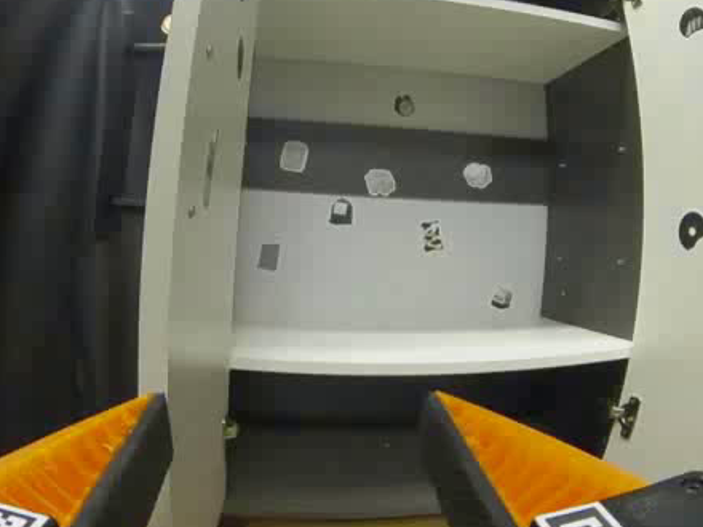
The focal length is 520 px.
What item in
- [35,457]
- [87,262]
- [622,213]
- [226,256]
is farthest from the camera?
[87,262]

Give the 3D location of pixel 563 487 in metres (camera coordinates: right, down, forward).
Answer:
(0.048, 0.059, 0.098)

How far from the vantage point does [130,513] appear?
0.337ft

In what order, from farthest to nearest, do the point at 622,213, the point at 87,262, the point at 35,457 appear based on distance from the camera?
1. the point at 87,262
2. the point at 622,213
3. the point at 35,457

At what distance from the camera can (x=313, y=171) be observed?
698mm

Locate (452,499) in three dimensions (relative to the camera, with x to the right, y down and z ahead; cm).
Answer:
(2.7, 7.1, 11.9)

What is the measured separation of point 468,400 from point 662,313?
35.8 cm

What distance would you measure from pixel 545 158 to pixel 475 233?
0.587 ft

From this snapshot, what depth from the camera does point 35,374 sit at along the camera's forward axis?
720 millimetres

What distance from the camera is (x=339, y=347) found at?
0.549 meters

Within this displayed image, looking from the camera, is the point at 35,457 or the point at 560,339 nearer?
the point at 35,457

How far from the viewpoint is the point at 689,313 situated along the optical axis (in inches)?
17.15

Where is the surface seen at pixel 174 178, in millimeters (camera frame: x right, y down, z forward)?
(-76, -40, 207)

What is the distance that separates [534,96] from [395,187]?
11.54 inches

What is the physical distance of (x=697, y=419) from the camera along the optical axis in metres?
0.397

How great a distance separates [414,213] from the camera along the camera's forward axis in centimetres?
72.1

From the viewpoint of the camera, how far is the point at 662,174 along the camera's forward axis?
48.9 centimetres

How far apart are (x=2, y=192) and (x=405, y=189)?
62.0 centimetres

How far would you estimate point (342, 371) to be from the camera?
47.7 cm

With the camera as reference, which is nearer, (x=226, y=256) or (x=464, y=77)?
(x=226, y=256)

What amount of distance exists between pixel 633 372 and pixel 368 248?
40.4 centimetres

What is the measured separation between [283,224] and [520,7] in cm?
45.3
